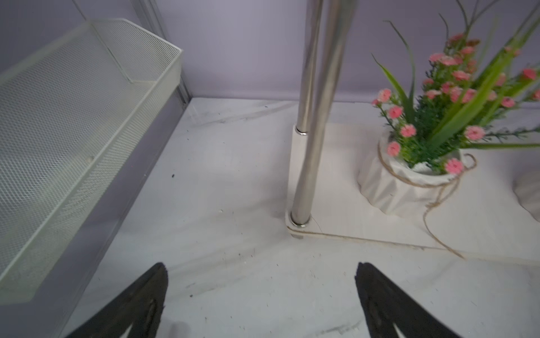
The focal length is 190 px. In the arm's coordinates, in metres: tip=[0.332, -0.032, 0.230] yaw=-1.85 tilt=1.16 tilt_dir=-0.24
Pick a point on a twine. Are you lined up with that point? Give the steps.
Twine: at (404, 180)
Where the gripper would land if lowered straight down: (277, 311)
Gap right in the image: about 0.146 m
Gap up in the image: about 0.099 m
Image right, in the arm's axes = (cos(yaw), sin(yaw)) = (cos(-1.85), sin(-1.85)) = (-0.276, -0.961)
Image up, in the arm's axes = (-sin(yaw), cos(yaw)) = (0.961, -0.276)
Move = gap right * image right + gap up * image up = 0.146 * (-0.276, -0.961) + 0.099 * (0.961, -0.276) = (0.055, -0.168) m
Target = tip + move = (0.332, -0.032) + (0.055, -0.168) = (0.387, -0.200) m
Distance to move = sqrt(0.055^2 + (-0.168)^2) = 0.177 m
Lined up (within 0.02 m)? 0.177 >= 0.02, so no
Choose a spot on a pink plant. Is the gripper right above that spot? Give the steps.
Pink plant: at (475, 133)
Where the gripper would land if lowered straight down: (277, 311)
Gap right in the image: about 0.159 m
Gap up in the image: about 0.087 m
Image right, in the arm's axes = (cos(yaw), sin(yaw)) = (cos(-1.85), sin(-1.85)) = (-0.276, -0.961)
Image up, in the arm's axes = (-sin(yaw), cos(yaw)) = (0.961, -0.276)
Move = gap right * image right + gap up * image up = 0.159 * (-0.276, -0.961) + 0.087 * (0.961, -0.276) = (0.040, -0.177) m
Target = tip + move = (0.332, -0.032) + (0.040, -0.177) = (0.372, -0.209) m
Distance to move = sqrt(0.040^2 + (-0.177)^2) = 0.181 m
Lined up (within 0.02 m)? 0.181 >= 0.02, so no
